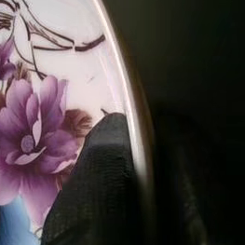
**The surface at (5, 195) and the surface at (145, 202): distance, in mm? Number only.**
81

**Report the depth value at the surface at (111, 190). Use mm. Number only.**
67

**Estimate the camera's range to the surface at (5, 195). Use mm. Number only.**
136

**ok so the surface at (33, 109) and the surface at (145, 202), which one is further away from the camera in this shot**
surface at (33, 109)

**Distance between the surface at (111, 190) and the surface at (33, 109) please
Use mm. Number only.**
72

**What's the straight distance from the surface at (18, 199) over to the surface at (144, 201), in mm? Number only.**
75

